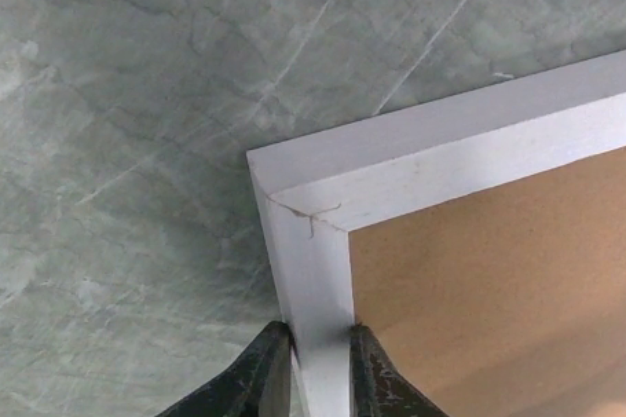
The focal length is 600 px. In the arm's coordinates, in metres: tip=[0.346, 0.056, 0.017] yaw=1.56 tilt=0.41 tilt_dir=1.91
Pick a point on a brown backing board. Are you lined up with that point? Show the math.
Brown backing board: at (615, 304)
Where the gripper would land: (320, 333)
Offset right in the picture ≈ 0.102 m
Offset up in the picture ≈ -0.028 m (measured in the arm's xy plane; from this camera angle, the point appears above the landing spot)
Picture right, in the arm's axes = (cos(yaw), sin(yaw)) = (cos(1.56), sin(1.56)) = (0.011, 1.000)
Picture up, in the arm's axes = (-sin(yaw), cos(yaw)) = (-1.000, 0.011)
Move = offset right × picture right + offset up × picture up = 0.102 × (0.011, 1.000) + (-0.028) × (-1.000, 0.011) = (0.029, 0.102) m
Target = tip + move = (0.346, 0.056) + (0.029, 0.102) = (0.375, 0.158) m
Length of the move = √(0.029² + 0.102²) = 0.106 m
Lined up (within 0.02 m)? 0.106 ≥ 0.02, so no
